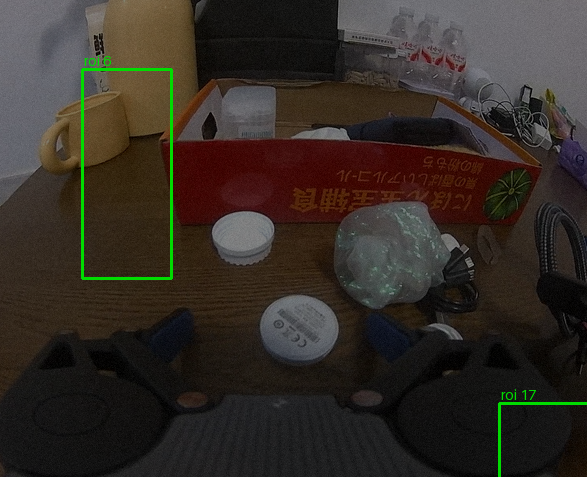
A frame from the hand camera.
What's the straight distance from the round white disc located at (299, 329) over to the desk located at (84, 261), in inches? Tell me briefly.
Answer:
Roughly 6.6 inches in a straight line.
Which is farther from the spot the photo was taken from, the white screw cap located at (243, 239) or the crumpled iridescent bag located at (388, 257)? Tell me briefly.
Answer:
The white screw cap is further away.
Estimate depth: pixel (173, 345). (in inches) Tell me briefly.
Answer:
It's 4.6 inches away.
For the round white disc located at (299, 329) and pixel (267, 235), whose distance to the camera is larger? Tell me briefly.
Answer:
My answer is pixel (267, 235).
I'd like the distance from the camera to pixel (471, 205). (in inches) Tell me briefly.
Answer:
About 8.8 inches.
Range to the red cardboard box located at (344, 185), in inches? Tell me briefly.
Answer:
Around 8.0 inches.
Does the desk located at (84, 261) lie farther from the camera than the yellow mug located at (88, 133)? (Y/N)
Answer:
N
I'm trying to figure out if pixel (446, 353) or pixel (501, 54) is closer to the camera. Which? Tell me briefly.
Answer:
Should be pixel (446, 353).
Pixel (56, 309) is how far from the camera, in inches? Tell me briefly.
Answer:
The camera is 5.9 inches from pixel (56, 309).
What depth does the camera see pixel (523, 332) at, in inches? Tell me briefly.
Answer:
Its depth is about 6.0 inches.
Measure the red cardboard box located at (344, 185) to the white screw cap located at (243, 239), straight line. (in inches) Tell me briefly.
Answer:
Somewhere around 3.1 inches.
